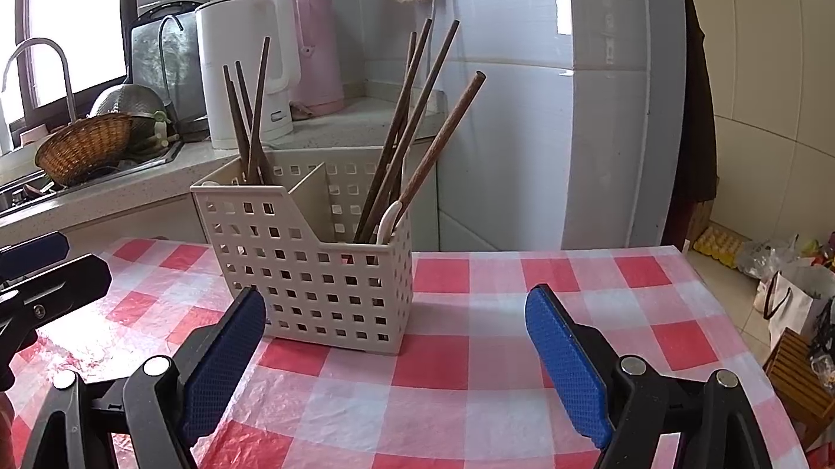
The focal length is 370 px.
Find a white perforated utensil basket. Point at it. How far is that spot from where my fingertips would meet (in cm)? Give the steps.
Where the fingertips would meet: at (399, 296), depth ~ 12.9 cm
White perforated utensil basket: at (346, 294), depth ~ 24.7 cm
Ahead = object depth - fingertip depth = 24.7 - 12.9 = 11.8 cm
Right of the fingertips ~ -3.6 cm
Down from the fingertips ~ 3.2 cm
Total distance = sqrt(ahead**2 + right**2 + down**2) = sqrt(11.8**2 + (-3.6)**2 + 3.2**2) = 12.7 cm
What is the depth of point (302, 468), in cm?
17.6
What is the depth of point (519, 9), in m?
0.408
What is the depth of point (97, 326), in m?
0.286
